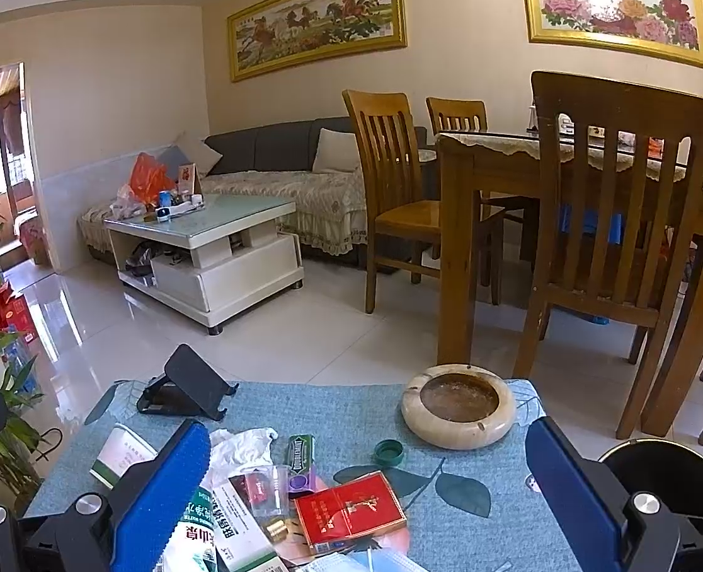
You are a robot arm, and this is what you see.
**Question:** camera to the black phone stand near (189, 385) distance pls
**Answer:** Approximately 44.3 centimetres

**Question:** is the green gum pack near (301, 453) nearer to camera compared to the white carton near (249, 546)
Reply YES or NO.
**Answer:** NO

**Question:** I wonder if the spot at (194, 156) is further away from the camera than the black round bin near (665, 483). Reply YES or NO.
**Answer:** YES

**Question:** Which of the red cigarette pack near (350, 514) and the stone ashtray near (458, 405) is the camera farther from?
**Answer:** The stone ashtray

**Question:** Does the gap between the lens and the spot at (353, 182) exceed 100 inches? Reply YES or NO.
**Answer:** NO

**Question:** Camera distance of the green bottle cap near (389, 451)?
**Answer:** Approximately 39.4 centimetres

